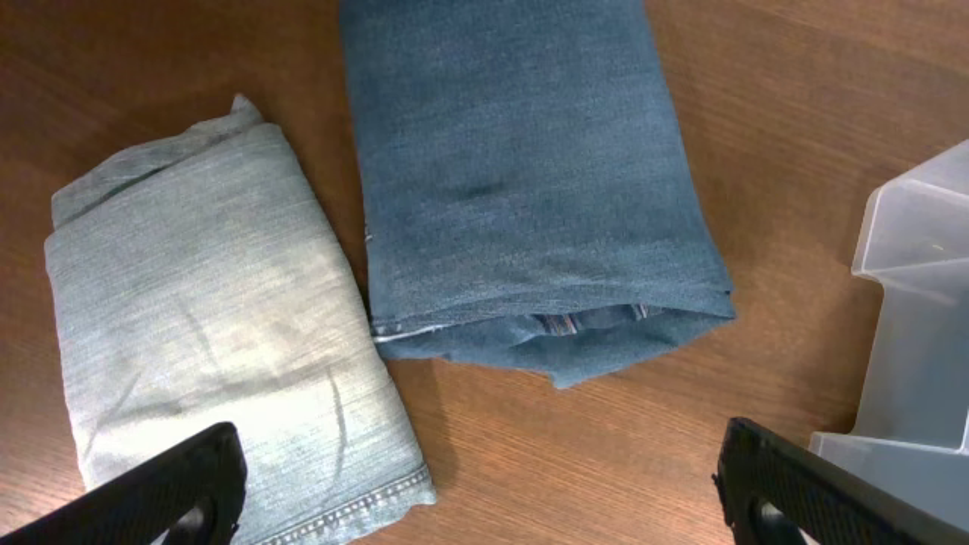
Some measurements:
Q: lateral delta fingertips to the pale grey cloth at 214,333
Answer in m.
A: 0.147 to the left
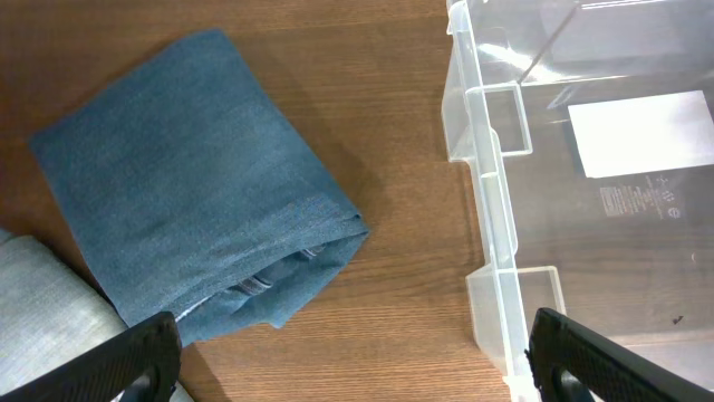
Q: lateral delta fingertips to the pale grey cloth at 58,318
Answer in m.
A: 0.236 to the left
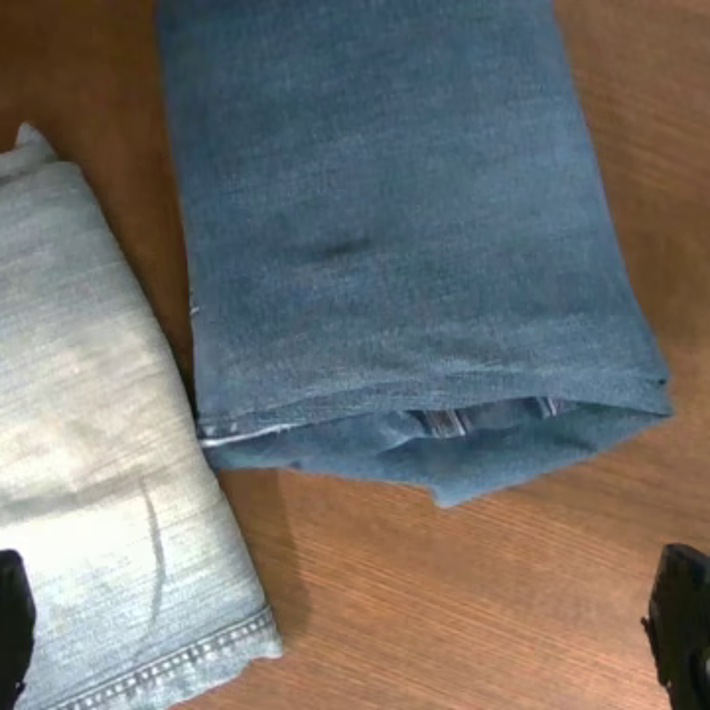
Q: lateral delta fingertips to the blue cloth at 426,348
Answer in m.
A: 0.032 to the right
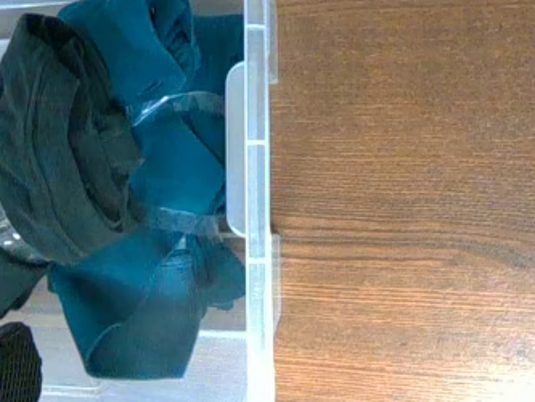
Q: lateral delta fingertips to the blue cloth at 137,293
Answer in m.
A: 0.084 to the left
